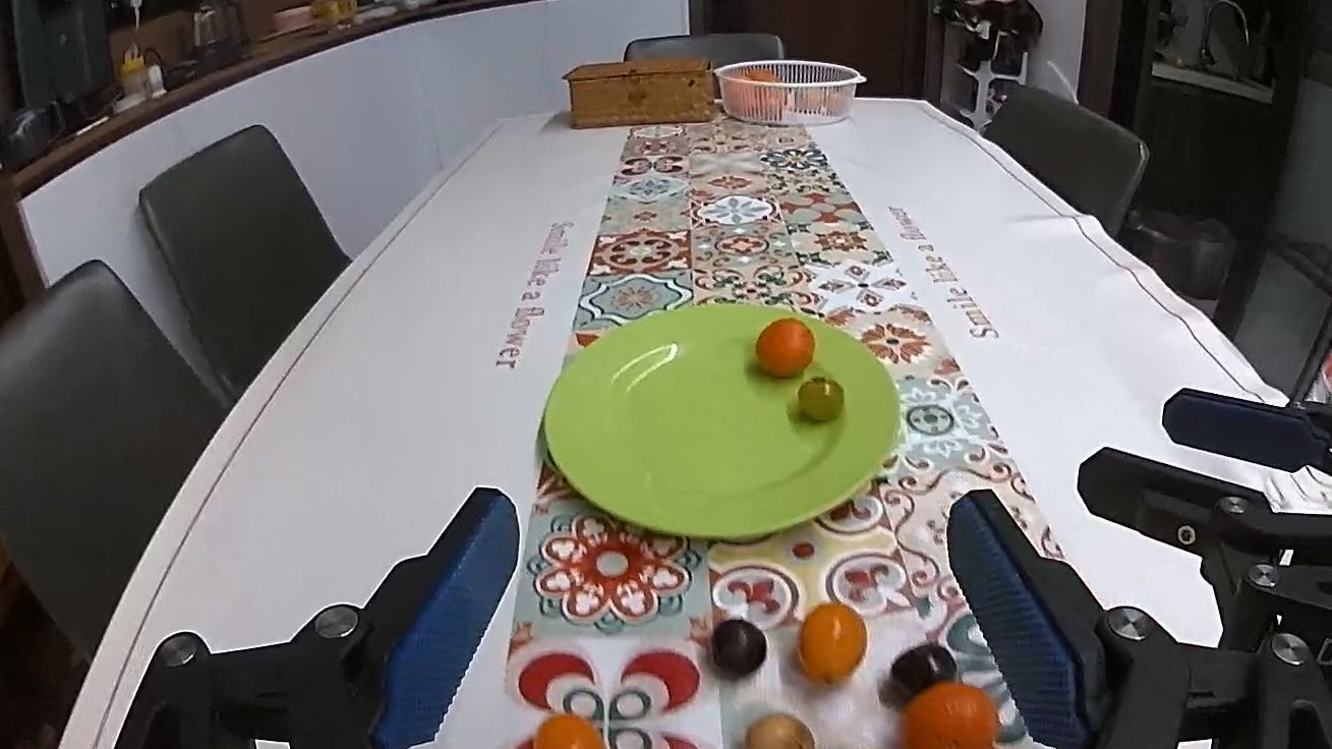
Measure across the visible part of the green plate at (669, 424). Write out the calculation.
Physical span ≈ 21.4 cm
Opposite edges: (544, 421), (898, 421)
Span in the image = 898 - 544 = 354 px
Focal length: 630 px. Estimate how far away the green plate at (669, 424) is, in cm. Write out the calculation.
Distance from the camera = focal length · physical span / span in the image = 630 · 21.4 / 354 = 38.1 cm
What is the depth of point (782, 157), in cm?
86.5
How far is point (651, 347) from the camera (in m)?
0.45
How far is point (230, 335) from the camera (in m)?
0.76
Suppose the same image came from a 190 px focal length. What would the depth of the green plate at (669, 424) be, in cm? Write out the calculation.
Distance from the camera = focal length · physical span / span in the image = 190 · 21.4 / 354 = 11.5 cm
